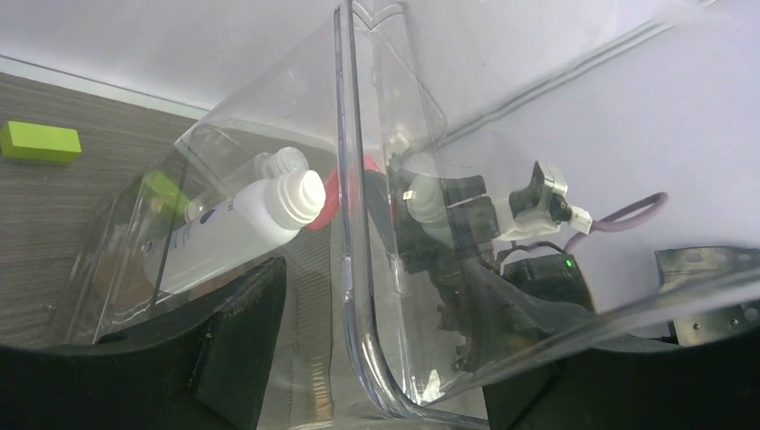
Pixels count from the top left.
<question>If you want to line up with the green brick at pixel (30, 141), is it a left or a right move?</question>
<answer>left</answer>
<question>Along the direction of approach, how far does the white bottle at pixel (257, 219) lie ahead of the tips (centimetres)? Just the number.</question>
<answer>6.9</answer>
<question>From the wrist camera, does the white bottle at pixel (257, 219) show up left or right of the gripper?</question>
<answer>left</answer>
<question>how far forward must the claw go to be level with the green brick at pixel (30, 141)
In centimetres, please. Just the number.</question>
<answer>18.3</answer>
